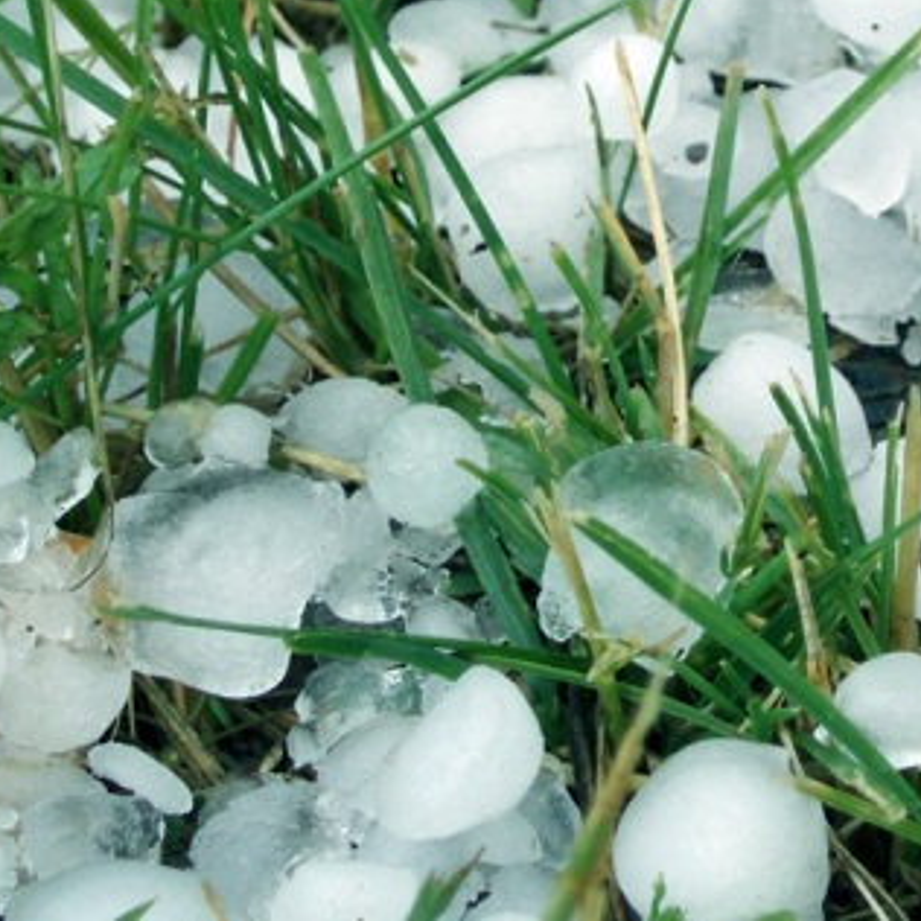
the blade of grass over ice near 785,689 distance from the spot at pixel 791,505 = 21 mm
depth to the clear ice chunk near 657,526 = 242 mm
the blade of grass over ice near 785,689 distance to camera = 229 mm
spatial distance the clear ice chunk near 657,526 to the spot at pixel 861,237 = 44 mm
the spot at pixel 855,584 observed depth = 244 mm
the spot at pixel 16,429 distance from lens = 260 mm
